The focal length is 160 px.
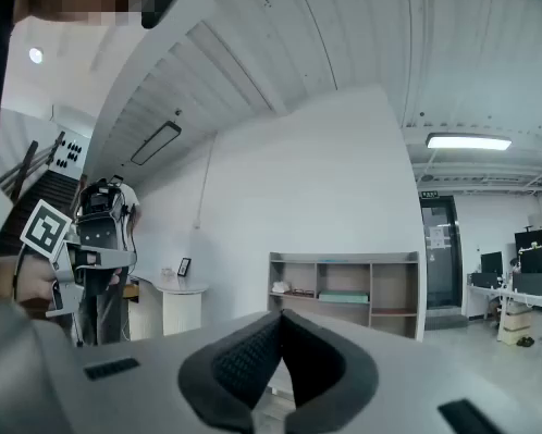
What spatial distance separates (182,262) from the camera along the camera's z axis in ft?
5.434

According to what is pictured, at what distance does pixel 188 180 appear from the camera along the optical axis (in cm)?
204.5

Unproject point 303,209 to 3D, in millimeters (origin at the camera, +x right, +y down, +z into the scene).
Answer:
(227, -56, 1148)

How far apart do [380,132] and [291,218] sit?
3.070 ft

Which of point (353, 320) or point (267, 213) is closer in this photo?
point (353, 320)

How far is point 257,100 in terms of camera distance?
1569 millimetres

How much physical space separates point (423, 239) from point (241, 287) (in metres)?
1.315

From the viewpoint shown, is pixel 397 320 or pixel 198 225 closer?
pixel 397 320

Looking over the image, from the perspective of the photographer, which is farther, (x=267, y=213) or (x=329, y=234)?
(x=267, y=213)

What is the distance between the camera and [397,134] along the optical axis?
0.936 metres

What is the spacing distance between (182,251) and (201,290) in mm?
858

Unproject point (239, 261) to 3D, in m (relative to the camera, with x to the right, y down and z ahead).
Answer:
(-0.257, 0.362, 1.303)

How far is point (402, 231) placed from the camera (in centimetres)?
79.6

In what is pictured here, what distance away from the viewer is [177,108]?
160.8cm

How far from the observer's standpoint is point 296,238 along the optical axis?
111.6 cm

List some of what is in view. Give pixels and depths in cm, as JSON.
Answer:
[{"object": "flat greenish book", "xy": [344, 297], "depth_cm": 72.0}]

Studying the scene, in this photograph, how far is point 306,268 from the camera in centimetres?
102.8

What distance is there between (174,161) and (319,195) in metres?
2.460
